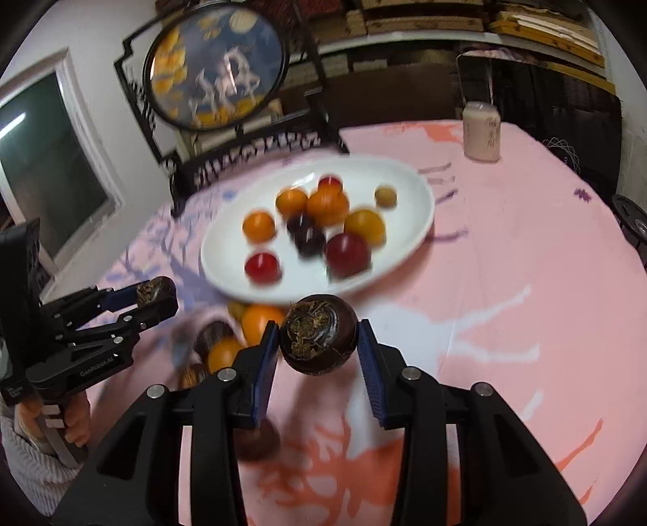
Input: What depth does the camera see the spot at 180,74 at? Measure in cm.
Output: 32.7 centimeters
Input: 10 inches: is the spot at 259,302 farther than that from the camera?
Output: no
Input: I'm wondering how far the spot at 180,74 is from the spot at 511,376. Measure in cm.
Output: 63.8 centimeters
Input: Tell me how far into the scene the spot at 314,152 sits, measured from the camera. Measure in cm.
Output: 48.2 centimeters
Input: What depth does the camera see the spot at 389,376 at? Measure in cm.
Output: 7.7 centimeters
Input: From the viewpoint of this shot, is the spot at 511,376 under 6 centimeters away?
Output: no
